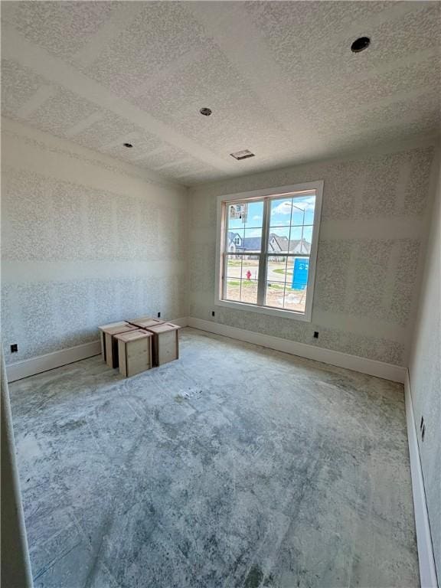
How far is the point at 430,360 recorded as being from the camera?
1.67 m

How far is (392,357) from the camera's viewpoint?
9.23ft

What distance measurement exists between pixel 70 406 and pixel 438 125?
436 cm

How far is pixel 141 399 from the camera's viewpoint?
236 cm

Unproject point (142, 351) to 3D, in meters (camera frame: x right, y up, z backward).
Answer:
(-0.94, -0.70, -2.89)

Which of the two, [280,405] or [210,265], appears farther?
[210,265]

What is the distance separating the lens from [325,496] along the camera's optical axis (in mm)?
1446

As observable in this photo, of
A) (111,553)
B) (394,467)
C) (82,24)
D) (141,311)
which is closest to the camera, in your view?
(111,553)

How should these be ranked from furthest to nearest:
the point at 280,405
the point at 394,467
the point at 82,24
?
the point at 280,405 > the point at 394,467 > the point at 82,24

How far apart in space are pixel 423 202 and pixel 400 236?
1.26 ft

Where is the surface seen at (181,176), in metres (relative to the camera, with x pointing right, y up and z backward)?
(-0.64, 1.91, -3.87)

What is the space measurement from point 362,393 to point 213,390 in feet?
5.20

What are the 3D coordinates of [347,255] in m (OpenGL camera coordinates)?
(1.60, 0.49, -3.00)

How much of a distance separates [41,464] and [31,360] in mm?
1521

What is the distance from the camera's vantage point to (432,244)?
223 cm

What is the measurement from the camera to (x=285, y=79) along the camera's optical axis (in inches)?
66.9

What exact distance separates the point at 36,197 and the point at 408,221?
4093 millimetres

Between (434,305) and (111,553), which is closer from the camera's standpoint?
(111,553)

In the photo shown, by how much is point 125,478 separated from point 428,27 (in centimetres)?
315

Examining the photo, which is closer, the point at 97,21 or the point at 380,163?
the point at 97,21

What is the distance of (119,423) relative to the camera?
201 centimetres

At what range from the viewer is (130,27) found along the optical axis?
1.35m

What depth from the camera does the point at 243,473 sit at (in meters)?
1.58
